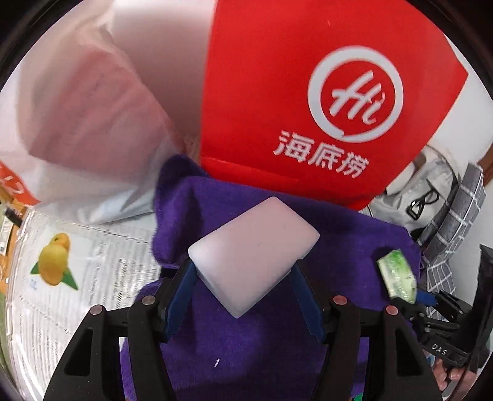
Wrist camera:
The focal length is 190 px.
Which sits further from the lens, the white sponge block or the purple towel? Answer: the purple towel
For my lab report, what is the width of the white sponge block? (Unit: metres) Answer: 0.046m
